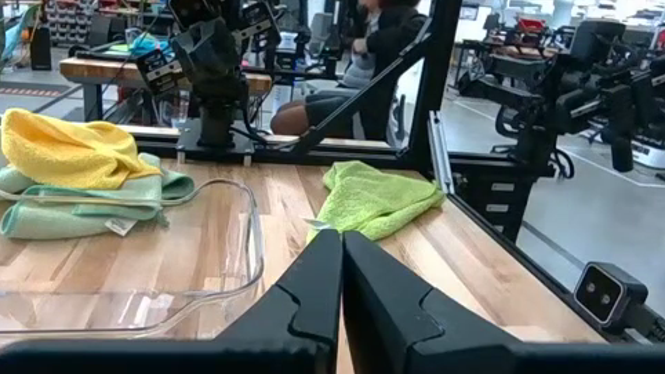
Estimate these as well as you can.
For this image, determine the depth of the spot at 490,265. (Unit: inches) Its depth is about 20.7 inches.
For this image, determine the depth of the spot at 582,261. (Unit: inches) Its depth is about 105.0 inches.
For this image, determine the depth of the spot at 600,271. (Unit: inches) Its depth is about 17.0 inches.
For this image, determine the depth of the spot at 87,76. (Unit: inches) Its depth is about 64.0 inches.
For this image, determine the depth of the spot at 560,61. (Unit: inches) Its depth is about 31.4 inches.
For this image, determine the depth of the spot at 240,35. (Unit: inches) Its depth is about 23.7 inches.
